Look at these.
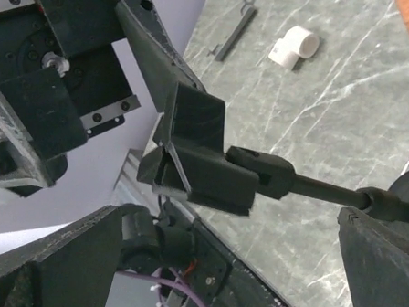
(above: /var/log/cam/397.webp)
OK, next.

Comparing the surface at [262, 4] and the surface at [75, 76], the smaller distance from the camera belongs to the surface at [75, 76].
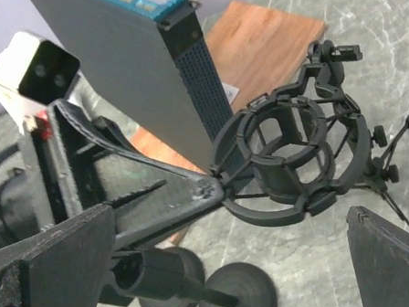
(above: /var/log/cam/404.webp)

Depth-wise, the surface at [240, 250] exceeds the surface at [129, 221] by 0.321m.
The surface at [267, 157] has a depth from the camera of 0.232m.
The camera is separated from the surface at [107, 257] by 0.145m.
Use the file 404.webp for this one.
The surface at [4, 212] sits 0.262m from the camera.
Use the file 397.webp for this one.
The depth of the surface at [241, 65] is 0.639m.
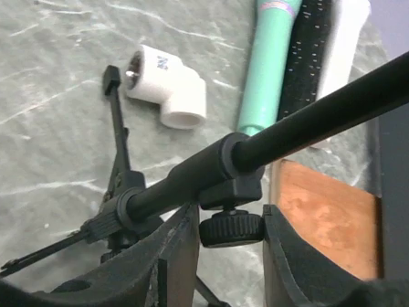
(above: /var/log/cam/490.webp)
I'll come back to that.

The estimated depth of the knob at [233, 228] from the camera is 0.131m.
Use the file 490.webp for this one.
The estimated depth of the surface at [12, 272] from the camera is 0.217m.
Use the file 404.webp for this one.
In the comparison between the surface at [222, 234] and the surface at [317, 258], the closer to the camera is the surface at [317, 258].
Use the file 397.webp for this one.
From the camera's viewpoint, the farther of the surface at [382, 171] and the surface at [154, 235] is the surface at [154, 235].
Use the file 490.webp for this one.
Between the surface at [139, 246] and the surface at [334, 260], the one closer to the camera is the surface at [139, 246].
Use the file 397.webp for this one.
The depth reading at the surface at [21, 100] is 0.224m.
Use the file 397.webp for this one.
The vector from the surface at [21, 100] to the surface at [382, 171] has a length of 0.351m.
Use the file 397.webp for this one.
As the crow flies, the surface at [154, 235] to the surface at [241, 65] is 0.297m.
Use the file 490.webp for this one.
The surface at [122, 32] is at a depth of 0.315m.
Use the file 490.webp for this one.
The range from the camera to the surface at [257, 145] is 0.123m.
